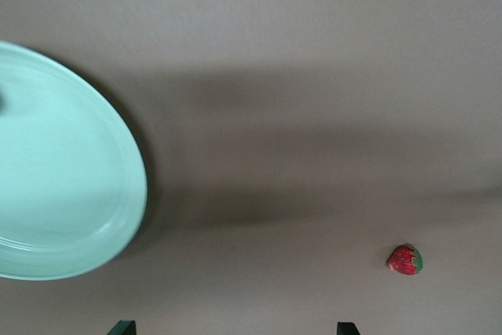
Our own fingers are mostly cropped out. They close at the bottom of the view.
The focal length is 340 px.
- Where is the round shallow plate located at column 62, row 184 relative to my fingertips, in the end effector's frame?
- 0.161 m left, then 0.065 m up, then 0.135 m forward
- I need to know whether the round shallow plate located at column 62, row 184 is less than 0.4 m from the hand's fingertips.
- Yes
